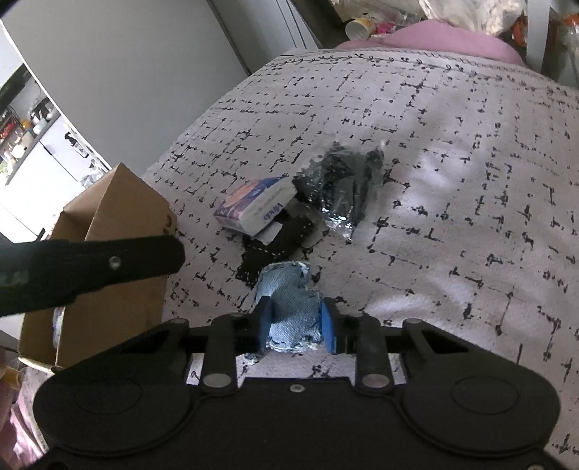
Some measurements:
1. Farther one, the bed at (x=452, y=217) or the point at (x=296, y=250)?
the point at (x=296, y=250)
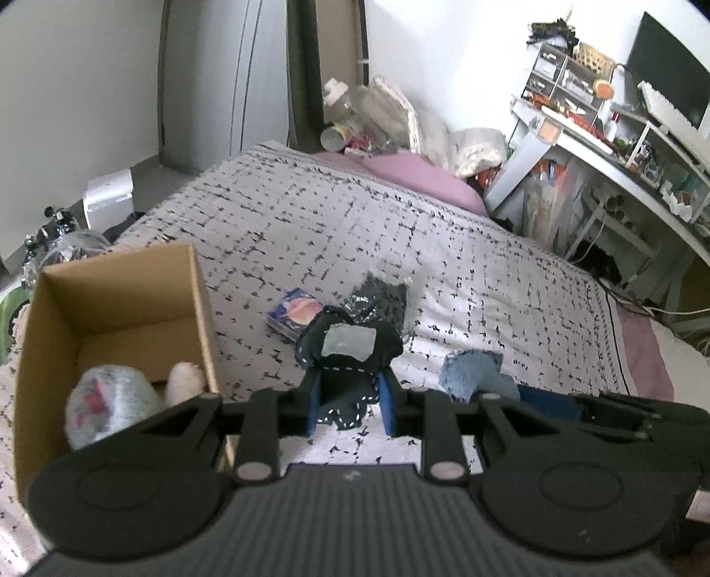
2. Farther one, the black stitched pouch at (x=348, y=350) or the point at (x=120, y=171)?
the point at (x=120, y=171)
